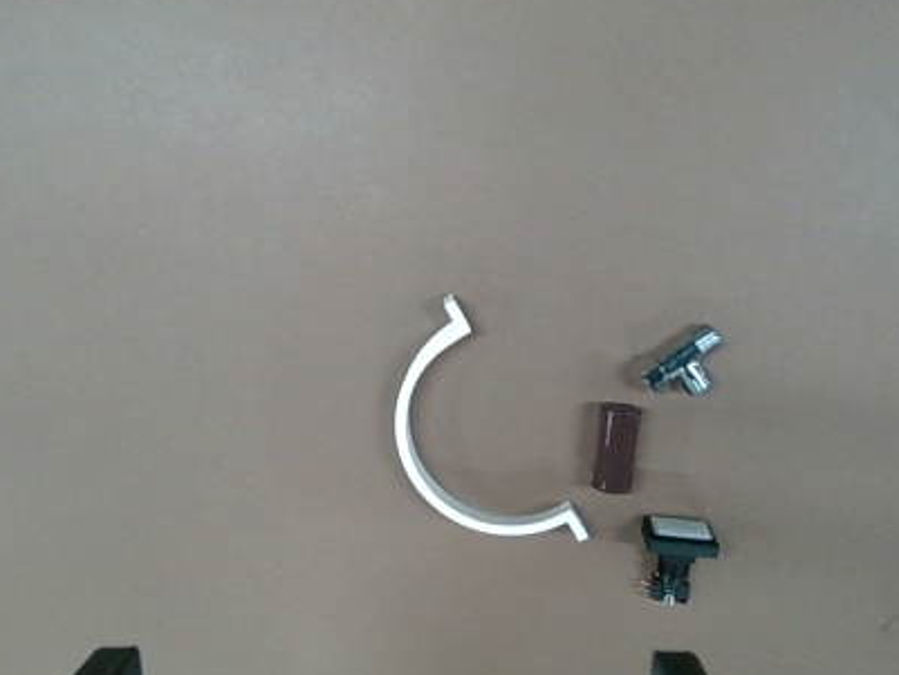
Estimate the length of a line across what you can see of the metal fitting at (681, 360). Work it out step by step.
True span ≈ 4.0 cm
Edge pixels: (680, 386), (684, 332)
Span in pixels = √((684 − 680)² + (386 − 332)²) = 54 px
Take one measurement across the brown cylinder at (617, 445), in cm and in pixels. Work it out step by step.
True span ≈ 6.4 cm
Edge pixels: (613, 493), (621, 403)
Span in pixels = √((621 − 613)² + (493 − 403)²) = 90 px
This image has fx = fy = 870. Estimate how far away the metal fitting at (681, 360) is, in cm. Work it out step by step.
Depth = focal length × true span ÷ span in pixels = 870 × 4.0 ÷ 54 = 64.4 cm
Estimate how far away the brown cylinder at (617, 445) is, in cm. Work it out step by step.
Depth = focal length × true span ÷ span in pixels = 870 × 6.4 ÷ 90 = 61.9 cm
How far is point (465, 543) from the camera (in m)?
0.66
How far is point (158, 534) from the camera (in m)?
0.67
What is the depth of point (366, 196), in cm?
61.3
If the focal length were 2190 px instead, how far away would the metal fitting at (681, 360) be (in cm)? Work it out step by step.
Depth = focal length × true span ÷ span in pixels = 2190 × 4.0 ÷ 54 = 162.2 cm
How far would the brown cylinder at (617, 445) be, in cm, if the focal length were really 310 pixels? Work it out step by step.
Depth = focal length × true span ÷ span in pixels = 310 × 6.4 ÷ 90 = 22.0 cm
